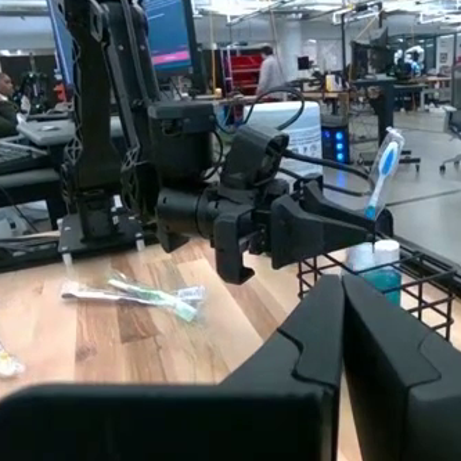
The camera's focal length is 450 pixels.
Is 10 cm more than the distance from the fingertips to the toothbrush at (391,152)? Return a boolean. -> False
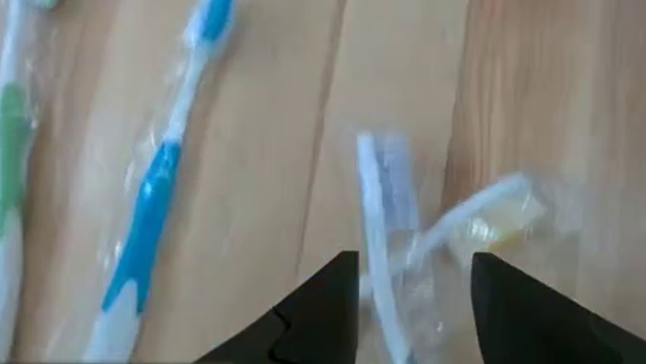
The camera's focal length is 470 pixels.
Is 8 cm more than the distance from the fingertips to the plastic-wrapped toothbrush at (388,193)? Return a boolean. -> True
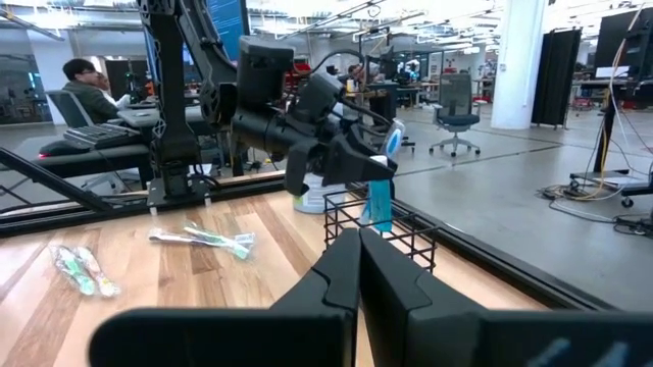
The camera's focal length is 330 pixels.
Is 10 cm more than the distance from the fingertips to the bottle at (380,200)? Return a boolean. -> False
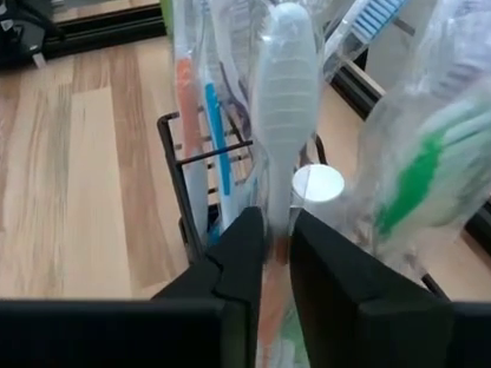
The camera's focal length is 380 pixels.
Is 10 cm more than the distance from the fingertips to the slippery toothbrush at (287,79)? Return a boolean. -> True
